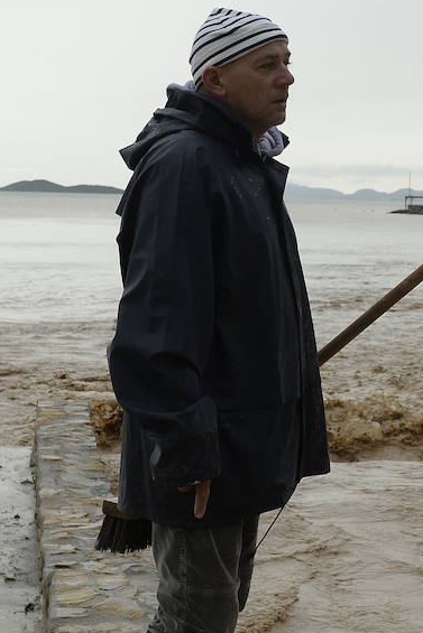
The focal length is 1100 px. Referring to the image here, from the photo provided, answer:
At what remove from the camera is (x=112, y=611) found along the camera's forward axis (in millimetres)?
4534

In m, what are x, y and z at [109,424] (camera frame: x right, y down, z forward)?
(-0.82, 0.87, 9.14)

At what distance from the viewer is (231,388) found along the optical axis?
2.52 meters

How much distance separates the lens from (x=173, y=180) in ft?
7.91

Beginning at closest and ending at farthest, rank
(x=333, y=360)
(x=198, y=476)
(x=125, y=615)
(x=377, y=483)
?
(x=198, y=476)
(x=125, y=615)
(x=377, y=483)
(x=333, y=360)

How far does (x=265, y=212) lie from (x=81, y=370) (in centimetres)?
1065

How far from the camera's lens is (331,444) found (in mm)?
9000

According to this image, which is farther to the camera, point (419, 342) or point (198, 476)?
point (419, 342)

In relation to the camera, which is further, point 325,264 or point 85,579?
point 325,264

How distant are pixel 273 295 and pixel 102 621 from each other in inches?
91.5

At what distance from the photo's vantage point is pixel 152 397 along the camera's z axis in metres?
2.36

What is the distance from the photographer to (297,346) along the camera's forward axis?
2683 mm

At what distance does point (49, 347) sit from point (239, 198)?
1269cm

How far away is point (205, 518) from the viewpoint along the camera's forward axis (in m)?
2.50

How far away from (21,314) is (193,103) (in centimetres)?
1676

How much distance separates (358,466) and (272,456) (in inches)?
241

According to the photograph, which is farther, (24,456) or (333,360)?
(333,360)

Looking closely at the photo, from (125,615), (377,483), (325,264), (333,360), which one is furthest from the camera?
(325,264)

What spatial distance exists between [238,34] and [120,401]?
0.91 meters

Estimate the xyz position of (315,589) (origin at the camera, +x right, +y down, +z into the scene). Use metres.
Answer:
(0.56, 1.44, 5.86)

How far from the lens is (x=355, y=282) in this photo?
85.2 feet

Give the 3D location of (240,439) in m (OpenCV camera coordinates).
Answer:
(0.07, 0.28, 2.51)

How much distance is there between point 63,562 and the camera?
17.1 ft
